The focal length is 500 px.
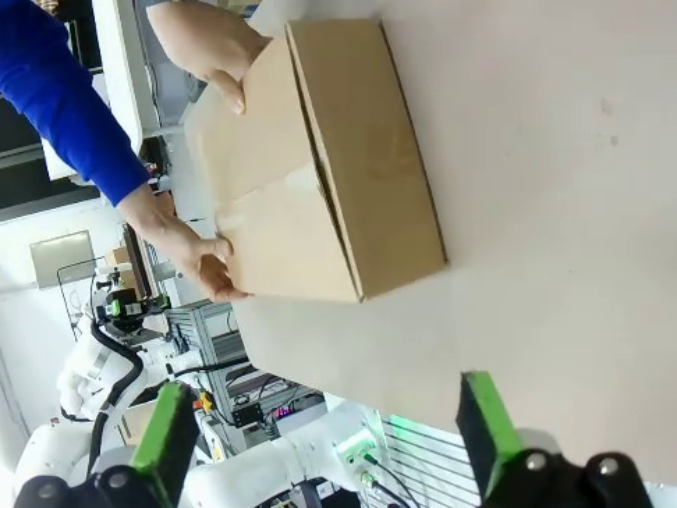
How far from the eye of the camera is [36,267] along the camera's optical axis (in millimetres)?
5063

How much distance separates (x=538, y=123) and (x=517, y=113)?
20 mm

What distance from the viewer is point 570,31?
0.968 ft

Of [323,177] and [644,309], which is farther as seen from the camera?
[323,177]

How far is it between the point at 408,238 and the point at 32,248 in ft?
19.03

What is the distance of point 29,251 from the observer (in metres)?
5.03

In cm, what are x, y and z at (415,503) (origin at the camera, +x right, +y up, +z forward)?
(16.0, -49.7, 91.7)

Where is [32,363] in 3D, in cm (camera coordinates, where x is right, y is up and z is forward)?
(-350.8, -129.1, 497.7)

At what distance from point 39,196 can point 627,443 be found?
19.807 ft

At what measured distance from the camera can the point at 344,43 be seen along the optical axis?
43.7 centimetres

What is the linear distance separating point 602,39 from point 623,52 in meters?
0.02

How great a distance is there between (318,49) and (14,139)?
5844 millimetres

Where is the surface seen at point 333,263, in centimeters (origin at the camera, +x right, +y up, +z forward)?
(-0.4, -0.8, 43.6)

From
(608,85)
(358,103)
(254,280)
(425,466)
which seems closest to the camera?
(608,85)

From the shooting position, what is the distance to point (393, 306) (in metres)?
0.58

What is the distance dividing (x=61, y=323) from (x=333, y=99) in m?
5.83

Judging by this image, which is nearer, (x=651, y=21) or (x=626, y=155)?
(x=651, y=21)

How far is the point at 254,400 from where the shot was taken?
7.955 feet

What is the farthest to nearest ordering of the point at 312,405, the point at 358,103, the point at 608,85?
the point at 312,405
the point at 358,103
the point at 608,85

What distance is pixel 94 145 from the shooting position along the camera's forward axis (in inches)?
24.39

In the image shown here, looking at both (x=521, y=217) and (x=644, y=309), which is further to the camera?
(x=521, y=217)

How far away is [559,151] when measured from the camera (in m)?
0.34

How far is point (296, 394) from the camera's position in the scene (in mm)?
2481
